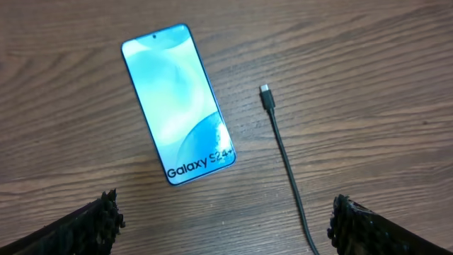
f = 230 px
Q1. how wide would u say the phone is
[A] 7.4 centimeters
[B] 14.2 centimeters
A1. A

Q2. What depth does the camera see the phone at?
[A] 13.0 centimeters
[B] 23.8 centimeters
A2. B

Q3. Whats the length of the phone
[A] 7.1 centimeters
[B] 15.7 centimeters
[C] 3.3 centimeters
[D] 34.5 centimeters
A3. B

